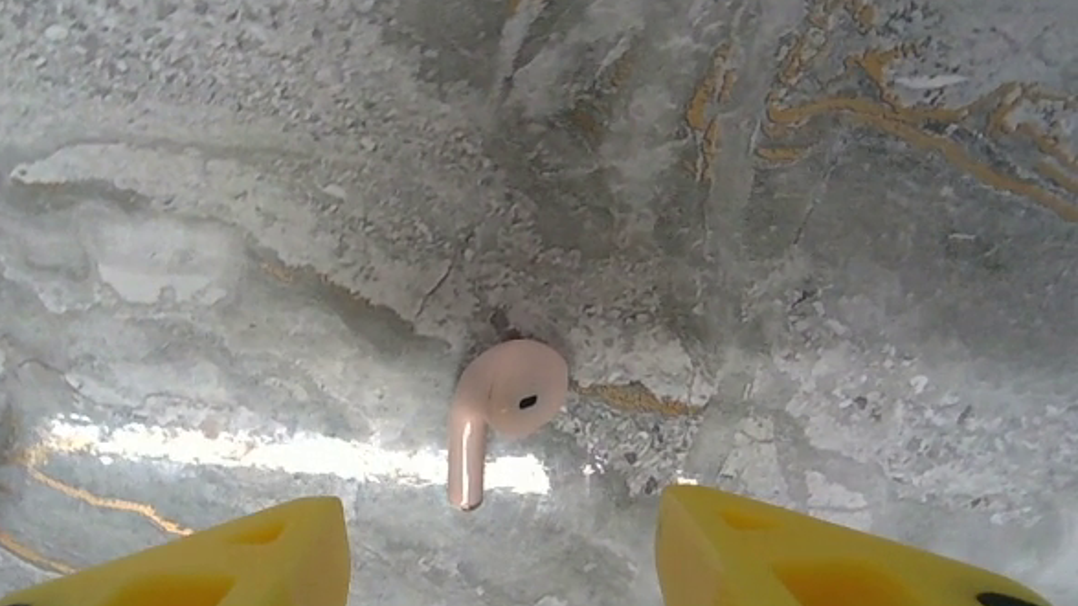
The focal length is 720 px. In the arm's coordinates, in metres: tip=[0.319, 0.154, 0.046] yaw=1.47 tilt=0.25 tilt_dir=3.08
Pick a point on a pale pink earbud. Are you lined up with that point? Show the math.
Pale pink earbud: at (513, 388)
Spot straight below the gripper: (502, 432)
Error right in the picture ≈ 0.002 m
Error up in the picture ≈ 0.008 m
Picture right, in the arm's axes = (cos(yaw), sin(yaw)) = (cos(1.47), sin(1.47)) = (0.101, 0.995)
Picture up, in the arm's axes = (-sin(yaw), cos(yaw)) = (-0.995, 0.101)
Move = error right × picture right + error up × picture up = 0.002 × (0.101, 0.995) + 0.008 × (-0.995, 0.101) = (-0.008, 0.003) m
New position = tip + move = (0.319, 0.154) + (-0.008, 0.003) = (0.311, 0.157) m
Length of the move = √((-0.008)² + 0.003²) = 0.009 m
Lined up (within 0.02 m)? 0.009 < 0.02, so yes
